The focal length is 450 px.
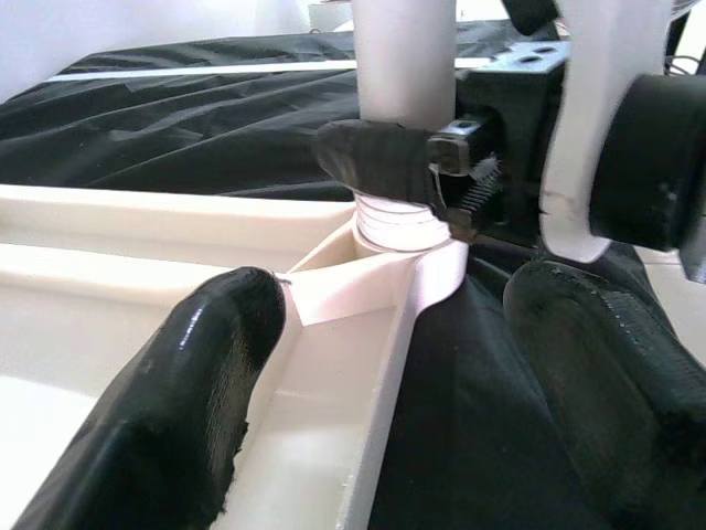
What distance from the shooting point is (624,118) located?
3.64 inches

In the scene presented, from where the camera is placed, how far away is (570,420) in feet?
0.244

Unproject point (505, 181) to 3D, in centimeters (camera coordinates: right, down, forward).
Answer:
(3.8, -2.2, 11.6)

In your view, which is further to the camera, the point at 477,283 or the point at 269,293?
the point at 477,283

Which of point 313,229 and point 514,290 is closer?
point 514,290

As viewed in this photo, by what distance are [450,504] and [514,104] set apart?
13.5 centimetres

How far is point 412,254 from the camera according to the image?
0.622 feet

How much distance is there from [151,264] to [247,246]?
2.26 inches

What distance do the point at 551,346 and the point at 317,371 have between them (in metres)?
0.131

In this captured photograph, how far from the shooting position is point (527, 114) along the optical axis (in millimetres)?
104

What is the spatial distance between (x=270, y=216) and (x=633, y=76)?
0.186 m

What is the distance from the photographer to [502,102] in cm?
10.7

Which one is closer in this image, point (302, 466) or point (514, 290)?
point (514, 290)

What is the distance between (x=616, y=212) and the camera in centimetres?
9.6

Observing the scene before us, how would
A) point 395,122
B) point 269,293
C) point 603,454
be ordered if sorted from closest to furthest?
point 603,454 → point 269,293 → point 395,122

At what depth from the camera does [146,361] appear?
0.063 m

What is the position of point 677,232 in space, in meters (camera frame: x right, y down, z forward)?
(0.064, -0.007, 0.090)

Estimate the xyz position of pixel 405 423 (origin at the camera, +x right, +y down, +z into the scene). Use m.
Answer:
(0.018, 0.064, 0.181)

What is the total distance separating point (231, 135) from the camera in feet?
1.217

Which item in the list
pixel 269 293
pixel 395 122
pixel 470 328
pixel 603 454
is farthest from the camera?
pixel 470 328

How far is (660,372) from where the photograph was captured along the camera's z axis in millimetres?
58

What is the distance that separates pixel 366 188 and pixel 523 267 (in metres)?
0.068

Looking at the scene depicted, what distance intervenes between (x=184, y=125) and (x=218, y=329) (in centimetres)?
39.8
